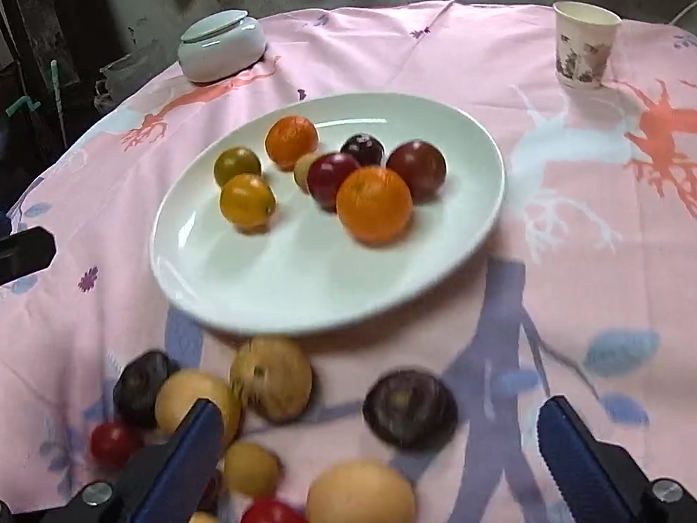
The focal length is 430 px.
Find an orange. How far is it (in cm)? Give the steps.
Pixel: (375, 201)
Endpoints: (352, 173), (397, 236)
Apparent size = sqrt((397 - 352)^2 + (236 - 173)^2) = 77 px
True size: about 4.9 cm
Distance = focal length * true size / apparent size = 430 * 4.9 / 77 = 27.4 cm
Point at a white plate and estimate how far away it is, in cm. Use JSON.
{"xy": [297, 278], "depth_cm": 27.2}
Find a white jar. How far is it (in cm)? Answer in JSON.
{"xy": [222, 43], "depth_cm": 52.0}
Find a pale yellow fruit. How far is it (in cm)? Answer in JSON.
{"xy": [359, 504], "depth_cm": 15.7}
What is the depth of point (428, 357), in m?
0.225
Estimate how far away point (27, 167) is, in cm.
148.4
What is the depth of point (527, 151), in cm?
33.0
